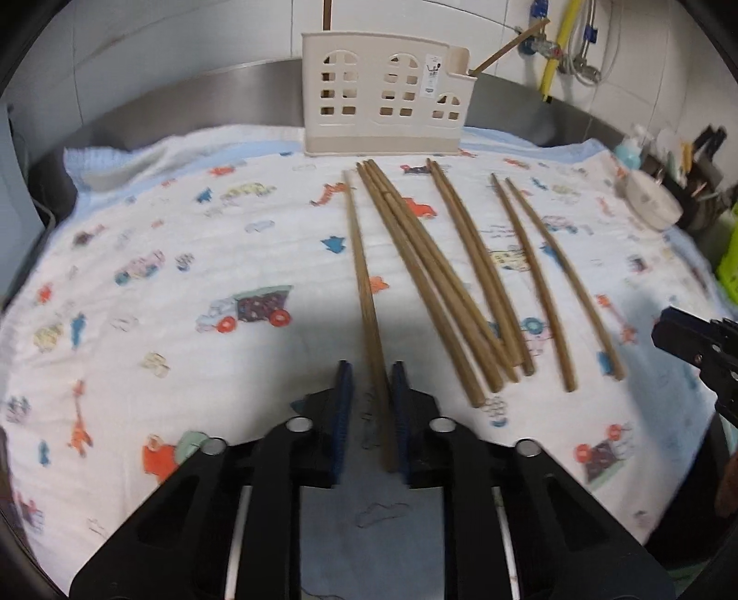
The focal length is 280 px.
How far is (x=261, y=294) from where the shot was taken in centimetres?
15.2

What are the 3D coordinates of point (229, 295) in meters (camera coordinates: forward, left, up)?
(0.150, 0.082, 0.002)

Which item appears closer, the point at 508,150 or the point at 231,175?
the point at 231,175

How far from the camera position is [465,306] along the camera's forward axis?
0.507 feet

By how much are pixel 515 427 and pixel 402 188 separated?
0.677 feet

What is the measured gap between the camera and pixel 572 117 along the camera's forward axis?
399 mm

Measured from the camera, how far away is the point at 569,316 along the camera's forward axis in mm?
157

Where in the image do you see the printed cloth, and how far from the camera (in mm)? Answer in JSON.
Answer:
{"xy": [161, 276], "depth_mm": 155}

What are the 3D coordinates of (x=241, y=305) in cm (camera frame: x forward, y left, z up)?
(14.6, 7.2, -0.4)

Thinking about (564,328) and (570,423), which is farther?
(564,328)

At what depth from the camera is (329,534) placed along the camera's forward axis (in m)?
0.08

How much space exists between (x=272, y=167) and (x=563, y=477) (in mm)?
311

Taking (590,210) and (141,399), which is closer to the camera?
(141,399)

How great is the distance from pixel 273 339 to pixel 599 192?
495 mm

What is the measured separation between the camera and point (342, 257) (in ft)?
0.57

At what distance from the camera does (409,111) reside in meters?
0.26

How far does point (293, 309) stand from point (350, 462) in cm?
8.3

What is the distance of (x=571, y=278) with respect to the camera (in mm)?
180

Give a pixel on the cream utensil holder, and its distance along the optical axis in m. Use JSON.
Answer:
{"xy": [385, 94], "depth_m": 0.234}
